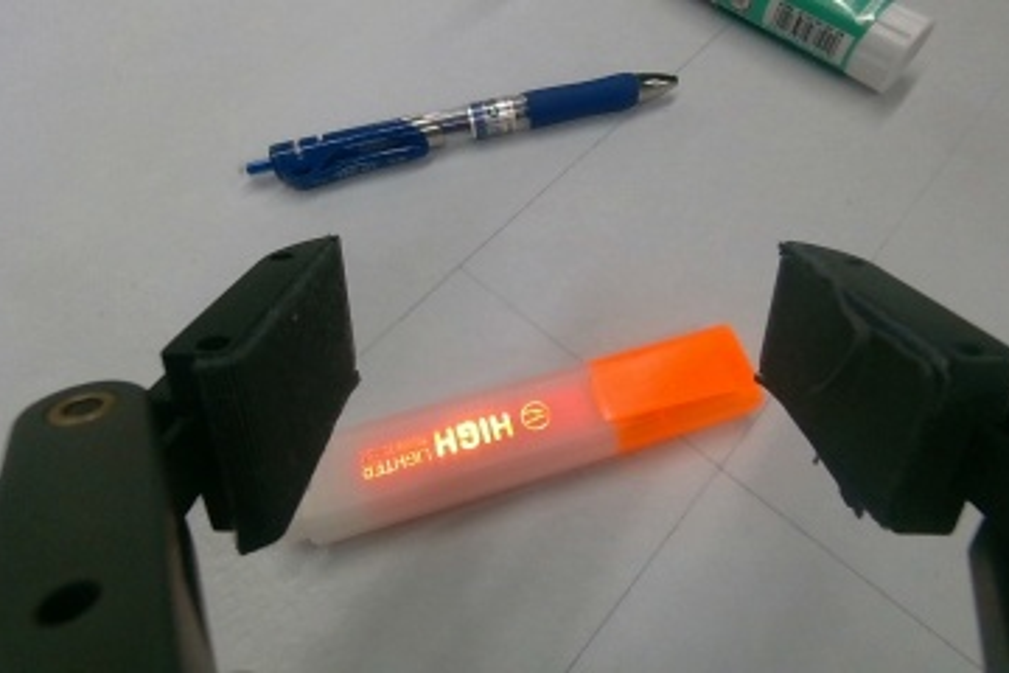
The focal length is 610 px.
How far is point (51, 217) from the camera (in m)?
0.196
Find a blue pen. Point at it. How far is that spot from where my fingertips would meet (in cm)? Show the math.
Where the fingertips would meet: at (545, 310), depth ~ 10.8 cm
Blue pen: at (309, 161), depth ~ 19.4 cm
Forward = object depth - fingertip depth = 19.4 - 10.8 = 8.6 cm
Right of the fingertips ~ -7.1 cm
Down from the fingertips ~ -5.1 cm
Straight-line distance = sqrt(forward**2 + right**2 + down**2) = sqrt(8.6**2 + (-7.1)**2 + (-5.1)**2) = 12.3 cm
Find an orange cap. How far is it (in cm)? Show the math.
Pixel: (674, 385)
Opposite edges: (661, 342), (689, 430)
Apparent size = sqrt((689 - 661)**2 + (430 - 342)**2) = 92 px
True size ~ 2.3 cm
Depth = focal length * true size / apparent size = 610 * 2.3 / 92 = 15.2 cm
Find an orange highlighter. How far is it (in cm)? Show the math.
Pixel: (430, 458)
Opposite edges: (506, 388), (533, 479)
Apparent size = sqrt((533 - 506)**2 + (479 - 388)**2) = 95 px
True size ~ 2.3 cm
Depth = focal length * true size / apparent size = 610 * 2.3 / 95 = 14.8 cm
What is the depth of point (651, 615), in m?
0.138
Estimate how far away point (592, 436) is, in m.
0.145
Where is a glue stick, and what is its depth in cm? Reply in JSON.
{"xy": [861, 35], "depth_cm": 19.9}
